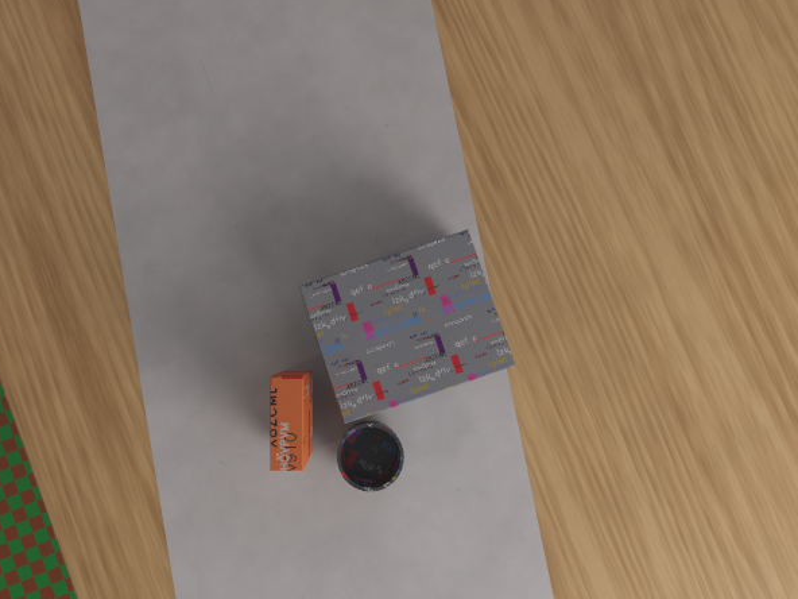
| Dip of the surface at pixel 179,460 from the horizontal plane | 0 degrees |
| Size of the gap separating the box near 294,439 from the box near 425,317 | 1.3 centimetres |
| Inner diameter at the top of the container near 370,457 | 4.0 centimetres |
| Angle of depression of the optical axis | 86 degrees |
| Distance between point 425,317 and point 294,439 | 11.1 centimetres |
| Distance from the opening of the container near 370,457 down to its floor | 3.2 centimetres |
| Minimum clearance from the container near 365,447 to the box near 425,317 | 0.6 centimetres |
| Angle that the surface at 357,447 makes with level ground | 0 degrees |
